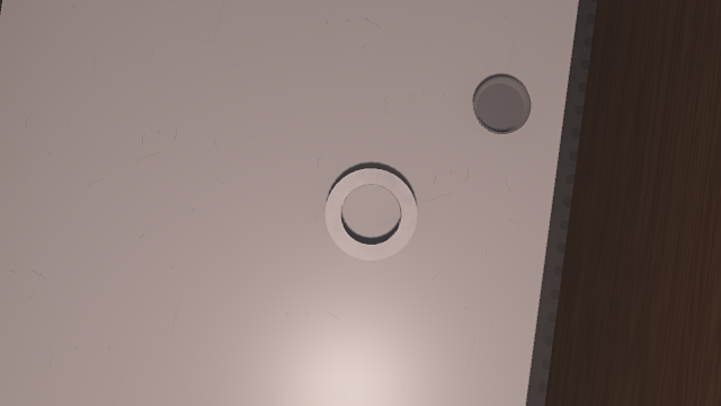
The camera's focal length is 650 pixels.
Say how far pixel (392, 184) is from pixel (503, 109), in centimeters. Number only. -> 17.4
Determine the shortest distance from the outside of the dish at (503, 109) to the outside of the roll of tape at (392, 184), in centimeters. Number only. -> 12.2
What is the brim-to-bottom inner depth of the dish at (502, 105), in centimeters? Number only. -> 1.2
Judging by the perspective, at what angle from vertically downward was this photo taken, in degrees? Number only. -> 1
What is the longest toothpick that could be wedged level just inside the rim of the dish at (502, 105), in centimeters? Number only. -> 6.8
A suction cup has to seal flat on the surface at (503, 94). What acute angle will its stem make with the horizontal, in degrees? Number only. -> 90
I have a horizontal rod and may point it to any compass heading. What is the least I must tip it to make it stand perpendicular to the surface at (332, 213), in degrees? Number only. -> 90
